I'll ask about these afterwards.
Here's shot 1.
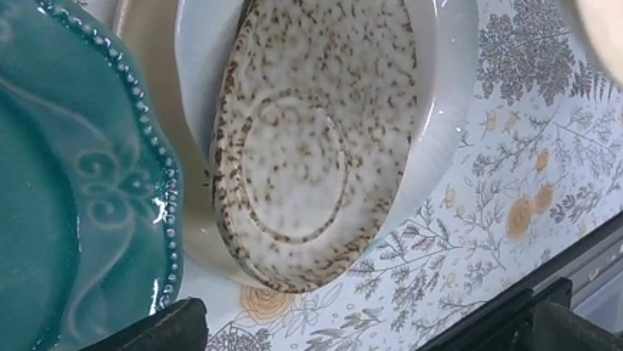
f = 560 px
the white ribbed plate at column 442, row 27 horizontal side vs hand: Right.
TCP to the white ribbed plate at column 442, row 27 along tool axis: 204mm.
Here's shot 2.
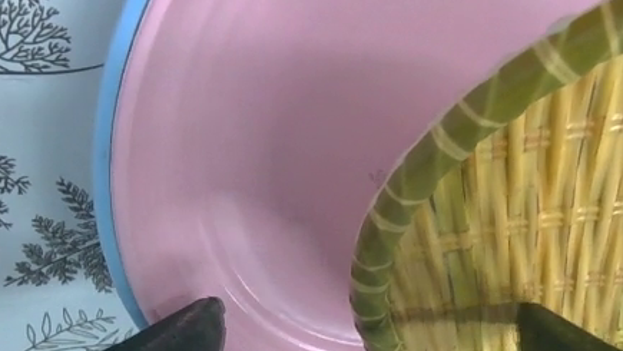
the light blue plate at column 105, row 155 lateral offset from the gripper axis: 53mm to the left.
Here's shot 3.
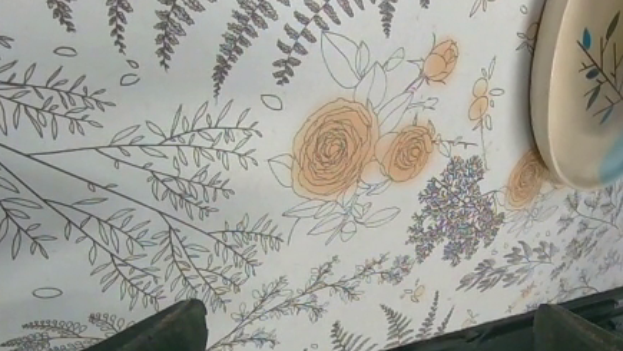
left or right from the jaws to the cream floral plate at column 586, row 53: Right.
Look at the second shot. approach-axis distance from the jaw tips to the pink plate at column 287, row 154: 36mm.
